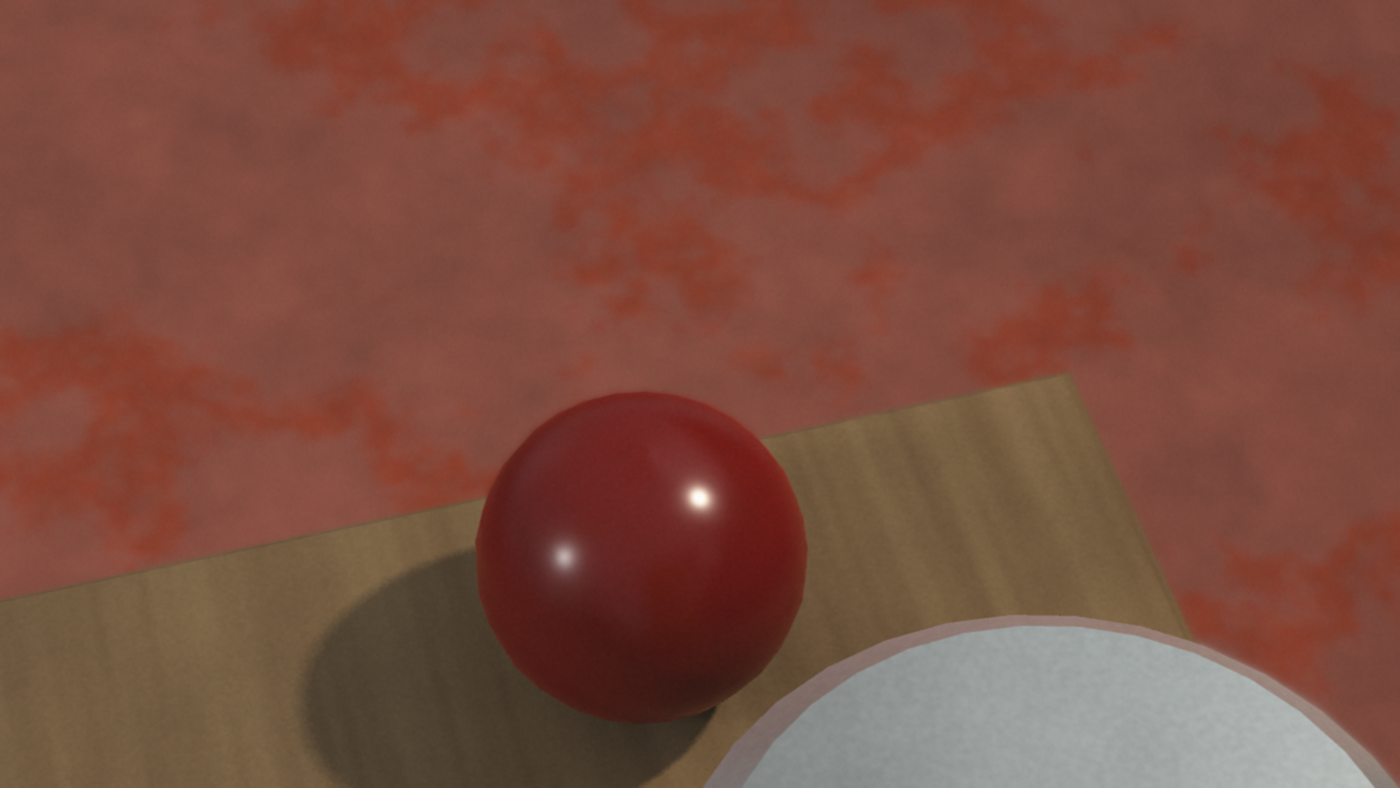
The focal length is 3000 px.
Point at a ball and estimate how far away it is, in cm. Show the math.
Location: (641, 557)
Edges: (476, 567), (807, 547)
Size in the image = √((807 − 476)² + (567 − 547)²) = 332 px
Actual size ≈ 4.2 cm
Depth = focal length × actual size / size in the image = 3000 × 4.2 / 332 = 38.0 cm
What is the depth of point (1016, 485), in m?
0.422
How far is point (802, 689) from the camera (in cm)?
25.7
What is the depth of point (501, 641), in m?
0.381
